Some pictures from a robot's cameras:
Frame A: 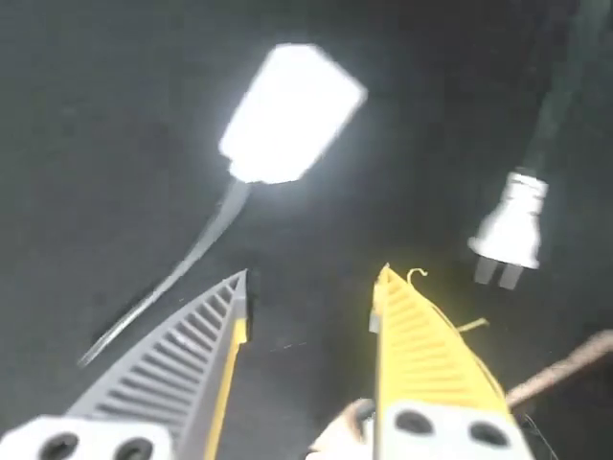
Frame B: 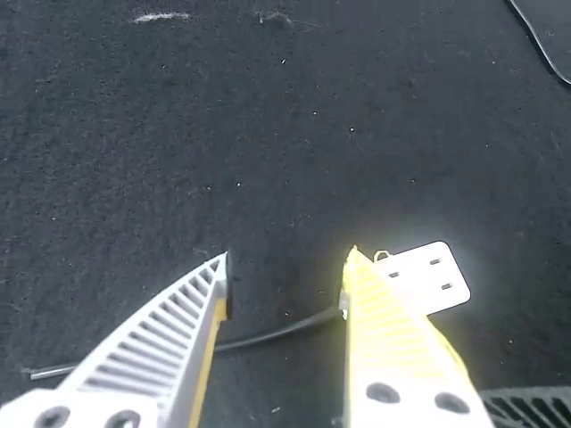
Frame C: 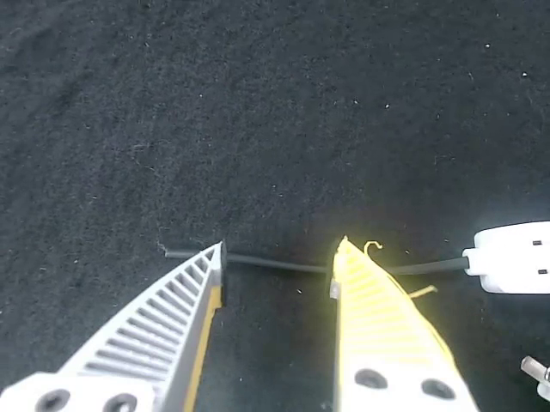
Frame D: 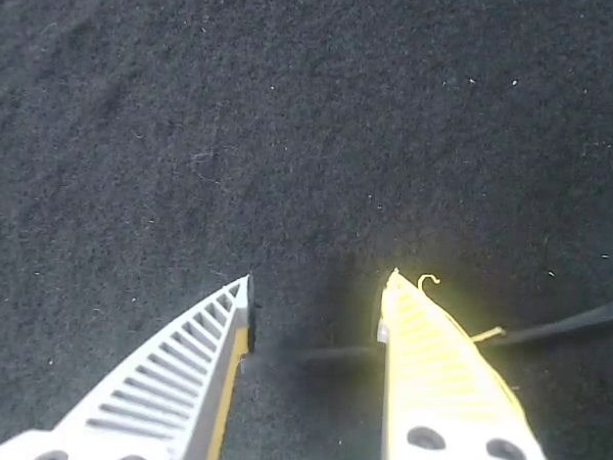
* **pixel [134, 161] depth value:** 16.9 centimetres
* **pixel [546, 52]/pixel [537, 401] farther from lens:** pixel [546, 52]
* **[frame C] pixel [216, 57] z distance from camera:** 18.7 centimetres
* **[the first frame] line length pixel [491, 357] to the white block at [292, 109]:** 16.1 centimetres
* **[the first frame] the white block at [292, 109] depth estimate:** 16.9 centimetres
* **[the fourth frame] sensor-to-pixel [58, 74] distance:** 17.5 centimetres
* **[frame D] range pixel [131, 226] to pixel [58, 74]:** 6.7 centimetres
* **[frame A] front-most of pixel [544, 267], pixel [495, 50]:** pixel [495, 50]
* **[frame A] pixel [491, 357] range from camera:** 22.4 centimetres
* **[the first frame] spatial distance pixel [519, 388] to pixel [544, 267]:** 7.0 centimetres
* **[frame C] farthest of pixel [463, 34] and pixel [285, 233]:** pixel [463, 34]
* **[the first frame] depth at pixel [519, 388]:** 23.0 centimetres
